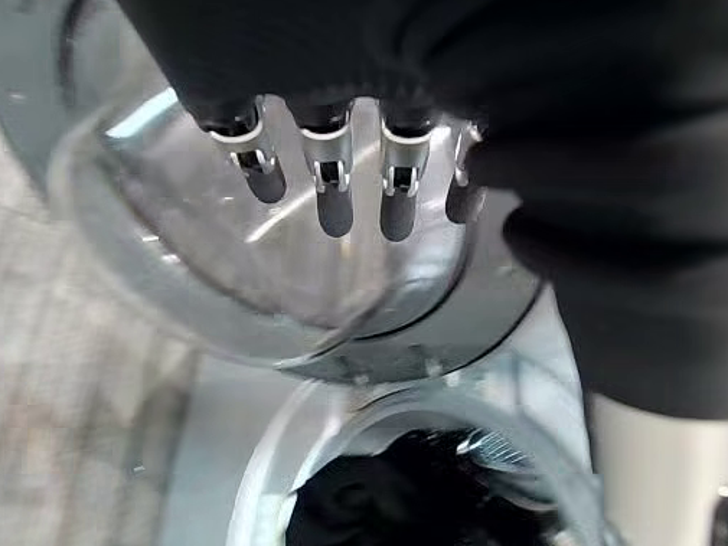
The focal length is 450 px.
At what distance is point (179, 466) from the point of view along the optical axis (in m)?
0.592

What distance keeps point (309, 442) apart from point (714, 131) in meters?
0.500

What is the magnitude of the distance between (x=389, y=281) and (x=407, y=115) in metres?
0.201

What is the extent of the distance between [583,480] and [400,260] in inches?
8.23

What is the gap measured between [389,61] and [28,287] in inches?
24.01

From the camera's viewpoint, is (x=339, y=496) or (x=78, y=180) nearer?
(x=78, y=180)

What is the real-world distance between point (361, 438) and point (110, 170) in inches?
13.08

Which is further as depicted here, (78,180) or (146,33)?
(78,180)

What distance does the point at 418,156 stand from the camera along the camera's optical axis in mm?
151

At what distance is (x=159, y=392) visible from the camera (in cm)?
62.9

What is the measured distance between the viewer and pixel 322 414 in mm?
490

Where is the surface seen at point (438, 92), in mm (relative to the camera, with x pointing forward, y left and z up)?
(69, -11, 27)

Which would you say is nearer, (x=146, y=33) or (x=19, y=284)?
(x=146, y=33)

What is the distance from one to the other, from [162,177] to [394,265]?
15.5 centimetres

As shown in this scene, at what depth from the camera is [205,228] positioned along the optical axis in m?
0.312

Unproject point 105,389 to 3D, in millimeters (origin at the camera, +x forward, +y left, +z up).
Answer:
(580, 324, -148)

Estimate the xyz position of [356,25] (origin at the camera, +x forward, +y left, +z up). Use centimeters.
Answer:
(7.0, 0.1, 3.7)

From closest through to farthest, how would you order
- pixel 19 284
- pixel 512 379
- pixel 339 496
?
1. pixel 512 379
2. pixel 339 496
3. pixel 19 284

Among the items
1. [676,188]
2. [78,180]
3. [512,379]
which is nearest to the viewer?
[676,188]

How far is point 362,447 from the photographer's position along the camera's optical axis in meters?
0.467

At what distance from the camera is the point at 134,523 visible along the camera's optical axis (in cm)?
57.2

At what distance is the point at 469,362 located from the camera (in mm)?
361

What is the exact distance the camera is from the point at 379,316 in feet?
1.130
